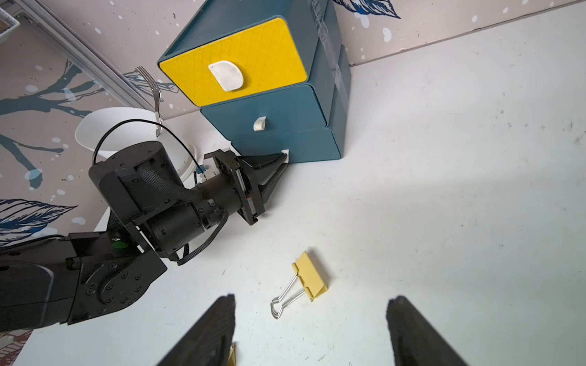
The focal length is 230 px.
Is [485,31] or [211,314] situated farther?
[485,31]

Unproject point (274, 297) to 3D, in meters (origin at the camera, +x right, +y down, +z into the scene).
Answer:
(-0.023, 0.145, 0.325)

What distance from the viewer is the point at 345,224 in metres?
0.332

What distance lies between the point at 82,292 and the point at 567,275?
0.454m

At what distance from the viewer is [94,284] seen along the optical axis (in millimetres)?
233

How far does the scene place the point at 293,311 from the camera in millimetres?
306

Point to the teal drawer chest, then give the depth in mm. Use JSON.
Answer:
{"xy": [263, 138], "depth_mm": 381}

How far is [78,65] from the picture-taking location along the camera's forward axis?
651mm

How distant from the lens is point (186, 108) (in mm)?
763

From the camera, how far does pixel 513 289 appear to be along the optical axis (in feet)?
0.723

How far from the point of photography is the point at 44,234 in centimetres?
58.5

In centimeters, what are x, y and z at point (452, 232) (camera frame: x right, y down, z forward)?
(19.2, 5.5, 26.8)

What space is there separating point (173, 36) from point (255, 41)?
0.476 metres

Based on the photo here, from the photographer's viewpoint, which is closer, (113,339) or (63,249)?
(63,249)

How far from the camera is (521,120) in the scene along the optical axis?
29.3 cm

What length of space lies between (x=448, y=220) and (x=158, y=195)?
338 millimetres

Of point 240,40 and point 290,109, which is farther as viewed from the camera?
point 290,109

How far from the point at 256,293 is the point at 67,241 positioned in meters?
0.215
